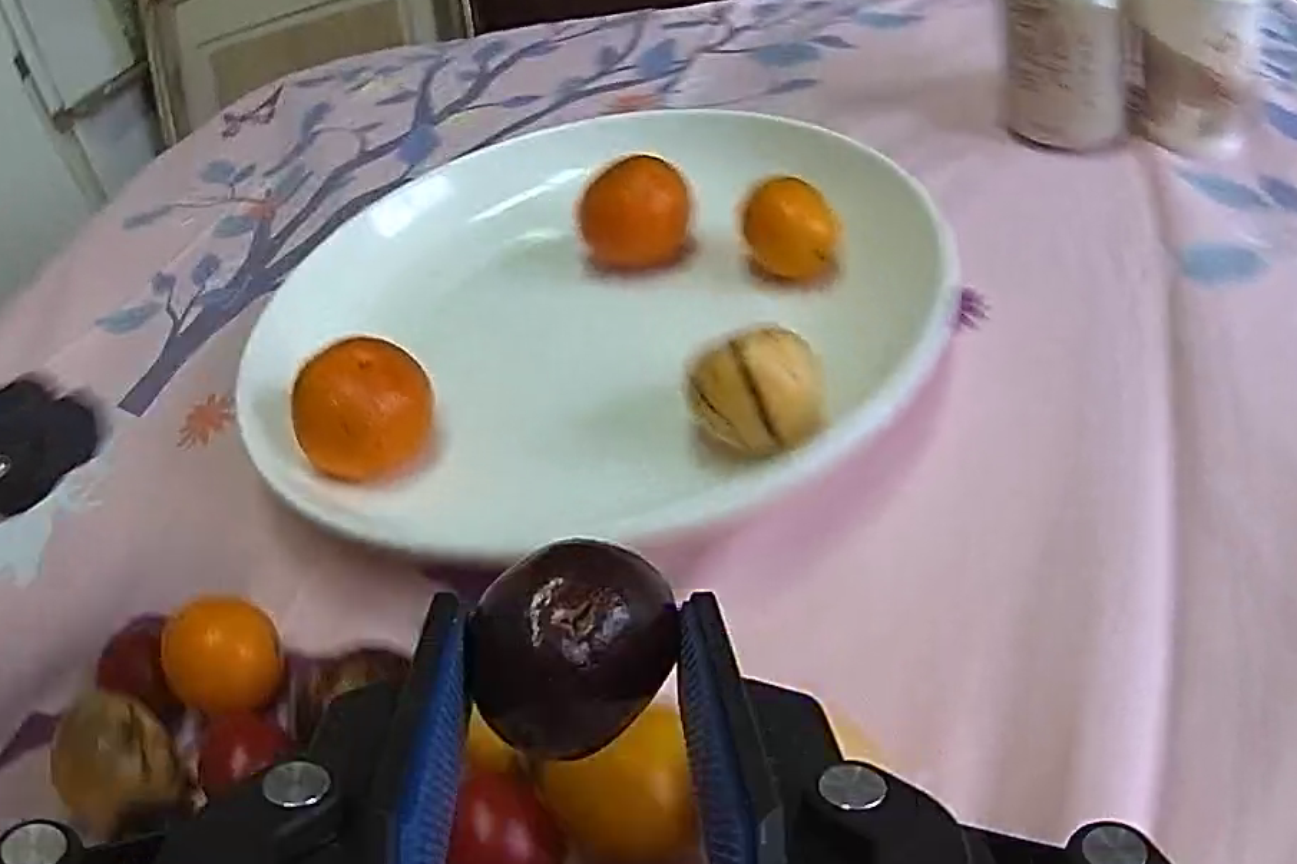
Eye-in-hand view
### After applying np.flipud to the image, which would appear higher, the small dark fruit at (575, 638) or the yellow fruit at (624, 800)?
the yellow fruit

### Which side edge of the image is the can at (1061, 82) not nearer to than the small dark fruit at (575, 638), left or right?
left

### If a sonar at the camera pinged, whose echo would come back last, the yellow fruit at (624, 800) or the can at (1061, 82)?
the can

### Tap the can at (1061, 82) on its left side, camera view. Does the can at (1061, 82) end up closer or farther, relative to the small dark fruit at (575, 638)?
farther

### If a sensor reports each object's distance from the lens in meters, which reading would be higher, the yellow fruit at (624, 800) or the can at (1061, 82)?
the can

